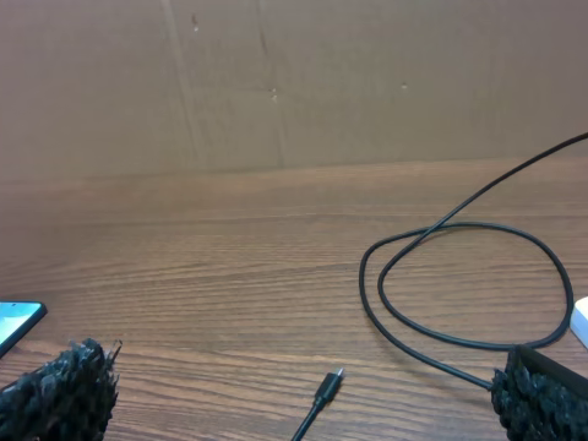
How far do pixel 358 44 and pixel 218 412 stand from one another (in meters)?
0.481

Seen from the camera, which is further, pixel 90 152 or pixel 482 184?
pixel 90 152

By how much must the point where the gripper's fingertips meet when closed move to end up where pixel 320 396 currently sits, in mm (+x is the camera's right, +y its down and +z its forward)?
(14, 88, 182)

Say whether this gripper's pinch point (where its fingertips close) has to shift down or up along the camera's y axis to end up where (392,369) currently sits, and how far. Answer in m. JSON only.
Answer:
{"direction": "down", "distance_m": 0.076}

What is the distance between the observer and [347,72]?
0.565m

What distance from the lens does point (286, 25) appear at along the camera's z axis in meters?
0.552

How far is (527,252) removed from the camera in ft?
1.252

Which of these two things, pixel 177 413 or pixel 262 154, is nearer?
pixel 177 413

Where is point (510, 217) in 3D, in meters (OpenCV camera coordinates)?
(0.245, -0.003, 0.438)

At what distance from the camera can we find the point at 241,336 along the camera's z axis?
0.346 m

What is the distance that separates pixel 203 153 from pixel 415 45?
37.1 cm

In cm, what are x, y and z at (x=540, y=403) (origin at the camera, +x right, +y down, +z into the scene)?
(5.0, 3.7, 7.8)

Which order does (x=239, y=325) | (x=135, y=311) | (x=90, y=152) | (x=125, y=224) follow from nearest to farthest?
(x=239, y=325) → (x=135, y=311) → (x=125, y=224) → (x=90, y=152)

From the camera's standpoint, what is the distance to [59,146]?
72.9cm

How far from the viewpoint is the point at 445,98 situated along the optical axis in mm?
552

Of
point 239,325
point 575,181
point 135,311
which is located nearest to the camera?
point 239,325

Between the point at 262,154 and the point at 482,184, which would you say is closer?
the point at 482,184

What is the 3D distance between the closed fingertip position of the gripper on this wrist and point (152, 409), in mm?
251

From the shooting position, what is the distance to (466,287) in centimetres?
35.5

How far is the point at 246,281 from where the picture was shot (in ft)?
1.351

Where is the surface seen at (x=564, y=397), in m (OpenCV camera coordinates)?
(0.050, 0.033, 0.071)

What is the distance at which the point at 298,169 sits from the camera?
2.097 ft

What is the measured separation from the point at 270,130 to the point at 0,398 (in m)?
0.589

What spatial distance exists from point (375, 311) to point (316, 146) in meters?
0.346

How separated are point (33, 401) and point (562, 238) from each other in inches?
17.99

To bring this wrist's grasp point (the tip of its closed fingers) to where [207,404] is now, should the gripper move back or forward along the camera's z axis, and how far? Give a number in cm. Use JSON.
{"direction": "forward", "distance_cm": 19.7}

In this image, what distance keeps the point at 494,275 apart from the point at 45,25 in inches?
28.38
